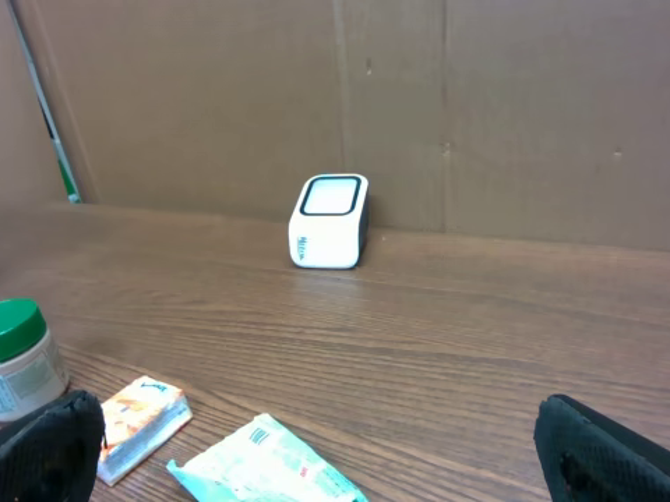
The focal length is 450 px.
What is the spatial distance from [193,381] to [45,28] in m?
0.81

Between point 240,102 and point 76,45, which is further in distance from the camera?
point 76,45

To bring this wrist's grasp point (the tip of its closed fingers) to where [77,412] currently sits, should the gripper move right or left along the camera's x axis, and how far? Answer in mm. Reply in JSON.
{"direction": "left", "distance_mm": 46}

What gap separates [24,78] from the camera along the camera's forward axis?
94.2cm

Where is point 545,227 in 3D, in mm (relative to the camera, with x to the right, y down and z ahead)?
(266, -29, 580)

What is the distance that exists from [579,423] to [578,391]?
0.31m

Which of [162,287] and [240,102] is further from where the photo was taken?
[240,102]

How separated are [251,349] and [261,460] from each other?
0.16m

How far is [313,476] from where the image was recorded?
0.862 feet

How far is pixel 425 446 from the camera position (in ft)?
1.03

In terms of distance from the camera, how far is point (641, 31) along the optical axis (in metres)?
0.46

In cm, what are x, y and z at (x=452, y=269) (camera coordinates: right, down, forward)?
(13.9, 2.2, 54.1)

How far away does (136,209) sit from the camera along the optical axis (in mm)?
887

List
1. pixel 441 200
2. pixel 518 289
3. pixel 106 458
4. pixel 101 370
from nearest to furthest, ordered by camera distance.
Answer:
pixel 106 458 < pixel 101 370 < pixel 518 289 < pixel 441 200

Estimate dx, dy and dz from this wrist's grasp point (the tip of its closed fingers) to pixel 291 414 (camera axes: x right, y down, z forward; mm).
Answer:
(-31, 93, 256)

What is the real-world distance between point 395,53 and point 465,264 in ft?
0.91

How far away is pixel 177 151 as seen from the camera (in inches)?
32.02

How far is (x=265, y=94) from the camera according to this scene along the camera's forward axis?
68.1 centimetres

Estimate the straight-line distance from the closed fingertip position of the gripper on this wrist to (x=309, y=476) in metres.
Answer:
0.20

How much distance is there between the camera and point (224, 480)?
27.7 cm

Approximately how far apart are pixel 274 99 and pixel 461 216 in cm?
32.4

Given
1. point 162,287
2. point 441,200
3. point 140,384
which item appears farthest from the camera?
point 441,200

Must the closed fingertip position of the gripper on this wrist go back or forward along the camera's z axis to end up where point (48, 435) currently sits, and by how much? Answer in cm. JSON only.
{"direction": "back", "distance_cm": 2.0}

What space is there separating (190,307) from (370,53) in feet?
1.28

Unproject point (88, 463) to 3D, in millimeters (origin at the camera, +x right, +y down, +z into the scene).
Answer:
(-49, 43, 89)

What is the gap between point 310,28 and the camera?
60.7 centimetres

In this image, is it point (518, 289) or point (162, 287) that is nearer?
point (518, 289)
